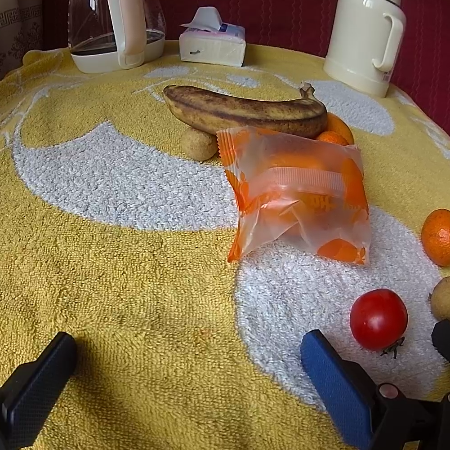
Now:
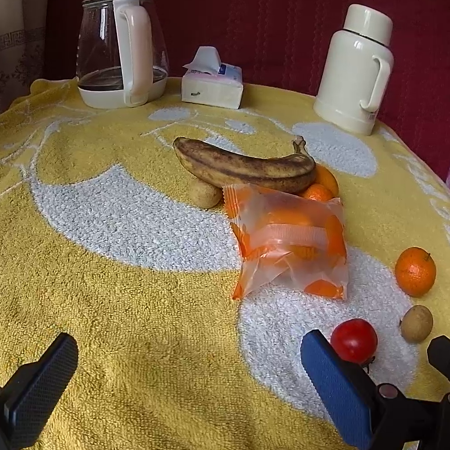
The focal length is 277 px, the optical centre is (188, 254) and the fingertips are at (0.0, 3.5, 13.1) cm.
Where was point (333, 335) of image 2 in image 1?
[353, 309]
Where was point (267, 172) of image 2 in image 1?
[268, 113]
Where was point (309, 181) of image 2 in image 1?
[319, 126]
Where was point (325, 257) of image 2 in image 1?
[343, 209]
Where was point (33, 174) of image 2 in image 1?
[17, 139]
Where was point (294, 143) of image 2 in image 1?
[301, 90]
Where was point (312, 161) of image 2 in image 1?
[322, 106]
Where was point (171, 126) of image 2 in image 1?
[167, 82]
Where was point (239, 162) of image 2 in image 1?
[235, 103]
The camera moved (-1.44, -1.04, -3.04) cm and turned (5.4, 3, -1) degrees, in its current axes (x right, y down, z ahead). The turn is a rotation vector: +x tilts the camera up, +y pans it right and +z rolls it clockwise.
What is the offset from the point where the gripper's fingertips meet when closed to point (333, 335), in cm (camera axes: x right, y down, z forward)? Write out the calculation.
Match in image 1: (353, 309)
Lens distortion: too large to triangulate
Depth by eye ≈ 14.0 cm
Right of the camera ≈ 8.4 cm
Down from the camera ≈ 4.7 cm
Offset = (right, down, depth) - fingertips = (8.4, 4.7, 14.0) - (0.0, 3.5, 13.1) = (8.4, 1.2, 0.9) cm
Between the fingers? no
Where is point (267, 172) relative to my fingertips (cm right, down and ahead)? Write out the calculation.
Match in image 1: (268, 113)
Lens distortion: too large to triangulate
Depth by eye ≈ 18.0 cm
Right of the camera ≈ 5.4 cm
Down from the camera ≈ -5.7 cm
Offset = (right, down, depth) - fingertips = (5.4, -5.7, 18.0) - (0.0, 3.5, 13.1) = (5.4, -9.2, 4.9) cm
Between the fingers? no
